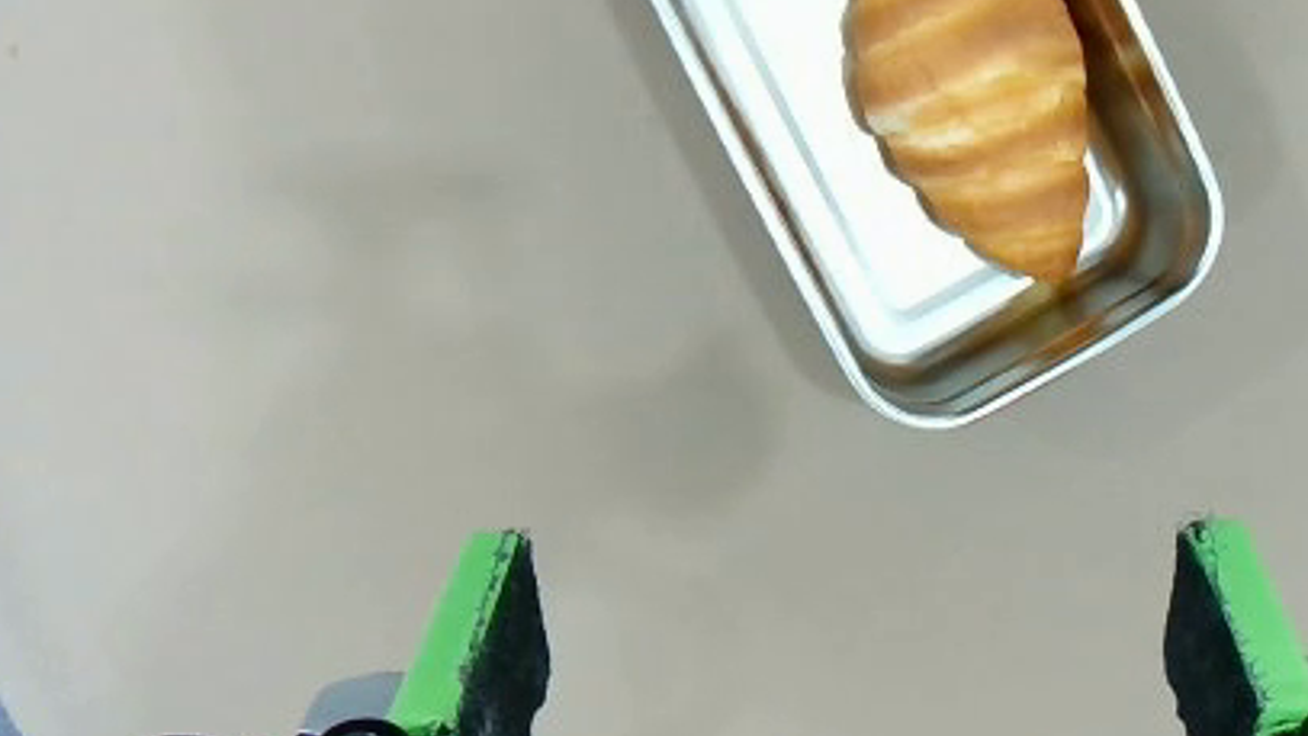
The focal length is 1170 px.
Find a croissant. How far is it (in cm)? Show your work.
Pixel: (965, 56)
Edges: (875, 130), (1062, 5)
Span in pixels = sqrt((1062 - 875)^2 + (130 - 5)^2) = 225 px
Real span ≈ 6.8 cm
Depth = focal length * real span / span in pixels = 1170 * 6.8 / 225 = 35.4 cm
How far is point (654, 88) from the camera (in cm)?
36.9
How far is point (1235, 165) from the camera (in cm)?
39.8
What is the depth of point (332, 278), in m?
0.36
